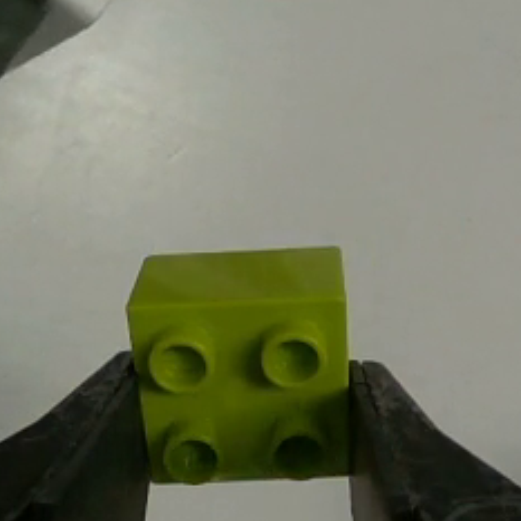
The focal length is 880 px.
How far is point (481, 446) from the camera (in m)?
0.458
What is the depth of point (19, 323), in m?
0.338
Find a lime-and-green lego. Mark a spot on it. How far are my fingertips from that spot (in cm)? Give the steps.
Where the fingertips would meet: at (251, 378), depth ≈ 14.9 cm
Lime-and-green lego: at (238, 332), depth ≈ 12.5 cm
Forward = object depth − fingertip depth = 12.5 − 14.9 = -2.4 cm
Right of the fingertips ≈ -0.1 cm
Down from the fingertips ≈ -0.9 cm
Total distance = √(forward² + right² + down²) = √((-2.4)² + (-0.1)² + (-0.9)²) = 2.6 cm
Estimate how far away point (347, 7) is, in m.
0.395
